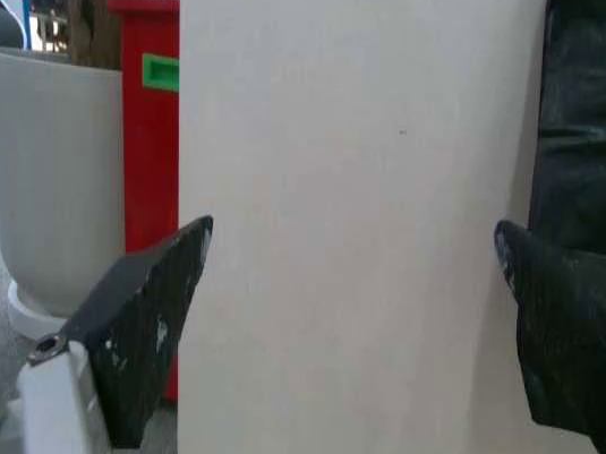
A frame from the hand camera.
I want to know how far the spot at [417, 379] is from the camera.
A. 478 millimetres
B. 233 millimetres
A
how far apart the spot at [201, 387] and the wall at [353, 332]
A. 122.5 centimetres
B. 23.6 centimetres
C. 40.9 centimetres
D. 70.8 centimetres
B
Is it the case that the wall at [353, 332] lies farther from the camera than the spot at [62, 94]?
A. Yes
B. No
B
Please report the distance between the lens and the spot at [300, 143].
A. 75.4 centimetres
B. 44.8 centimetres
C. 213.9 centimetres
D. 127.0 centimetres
B
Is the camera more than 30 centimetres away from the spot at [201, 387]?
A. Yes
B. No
A
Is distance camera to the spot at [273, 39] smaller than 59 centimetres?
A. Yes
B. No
A
